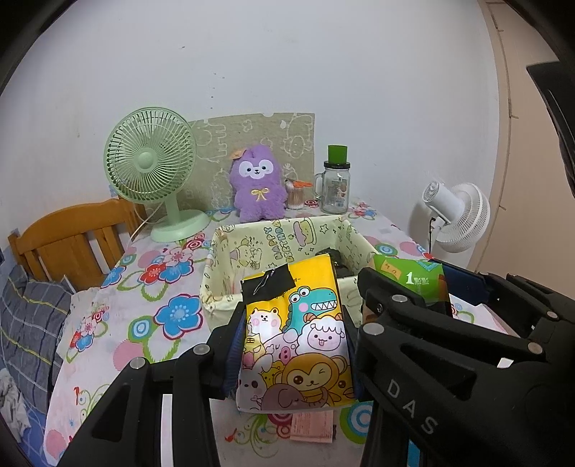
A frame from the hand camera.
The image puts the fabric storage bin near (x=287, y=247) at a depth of 34 cm.
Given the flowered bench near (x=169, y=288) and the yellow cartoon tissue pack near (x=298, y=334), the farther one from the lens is the flowered bench.
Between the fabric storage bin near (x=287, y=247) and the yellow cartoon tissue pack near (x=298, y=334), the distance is 25 cm.
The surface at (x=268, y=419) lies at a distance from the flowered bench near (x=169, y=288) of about 27 cm.
